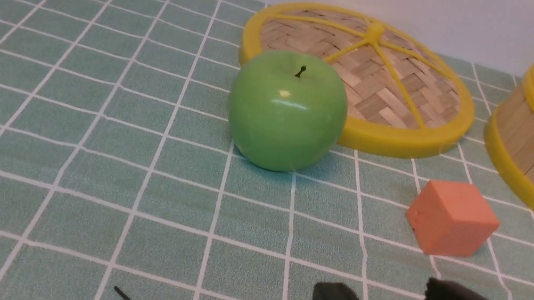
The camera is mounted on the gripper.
(1) To grasp the orange cube at pixel <453, 221>, what opening width is needed, in mm? Format: JSON
Solution: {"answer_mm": 52}
